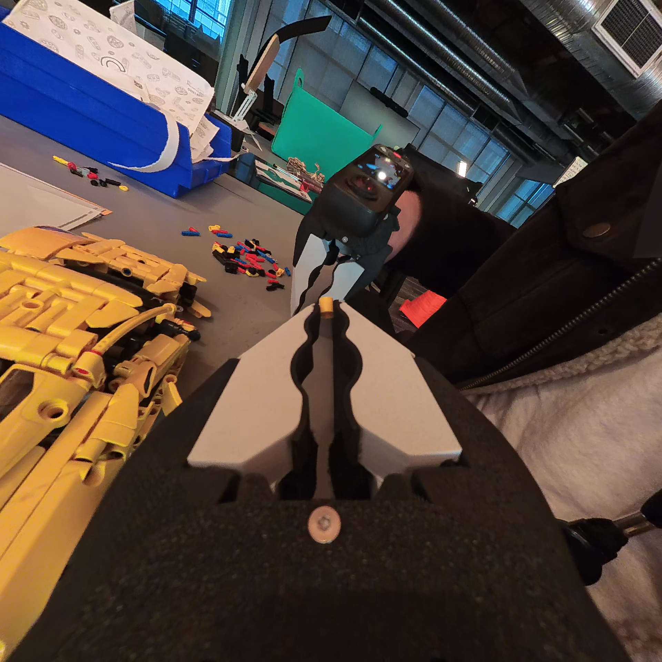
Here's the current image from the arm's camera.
- Compute the depth of the spot at pixel (316, 154) in camera coordinates.
(a) 121.3cm
(b) 73.4cm
(c) 26.8cm
(d) 44.4cm
- (a)
- How far back from the lens is the spot at pixel (141, 462)?
(a) 6.3cm
(b) 11.9cm
- (a)
- distance the spot at pixel (392, 334) and the spot at pixel (141, 462)
(a) 77.0cm
(b) 35.6cm
- (b)
- From where the camera is, is the spot at pixel (71, 103) the more distant one compared to the spot at pixel (66, 542)?
(a) No
(b) Yes
- (b)
- Seen from the camera, which is farther off, the spot at pixel (392, 334) or the spot at pixel (65, 466)?
(a) the spot at pixel (65, 466)
(b) the spot at pixel (392, 334)
- (b)
- Find the depth of the spot at pixel (36, 357).
(a) 11.1cm
(b) 32.9cm
(c) 19.1cm
- (a)
